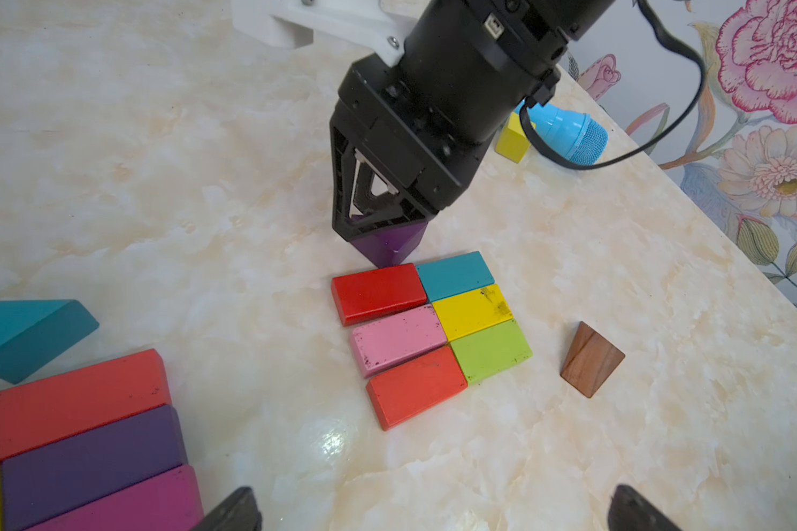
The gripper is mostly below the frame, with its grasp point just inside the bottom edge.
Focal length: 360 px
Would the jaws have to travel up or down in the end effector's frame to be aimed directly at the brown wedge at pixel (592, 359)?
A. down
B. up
A
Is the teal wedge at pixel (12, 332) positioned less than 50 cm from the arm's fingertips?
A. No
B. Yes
B
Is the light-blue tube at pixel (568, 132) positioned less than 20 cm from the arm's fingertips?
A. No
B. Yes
A
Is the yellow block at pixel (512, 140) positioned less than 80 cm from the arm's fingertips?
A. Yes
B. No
A
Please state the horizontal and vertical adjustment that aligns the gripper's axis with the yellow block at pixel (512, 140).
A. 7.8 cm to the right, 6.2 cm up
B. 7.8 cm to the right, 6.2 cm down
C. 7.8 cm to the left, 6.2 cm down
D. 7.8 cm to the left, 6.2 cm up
A
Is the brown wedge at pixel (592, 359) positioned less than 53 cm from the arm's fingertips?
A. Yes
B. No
A
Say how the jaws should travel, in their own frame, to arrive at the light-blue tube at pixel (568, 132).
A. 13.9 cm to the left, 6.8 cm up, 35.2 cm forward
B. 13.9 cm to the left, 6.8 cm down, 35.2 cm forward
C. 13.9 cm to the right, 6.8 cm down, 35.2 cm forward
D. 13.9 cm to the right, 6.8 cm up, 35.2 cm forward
D
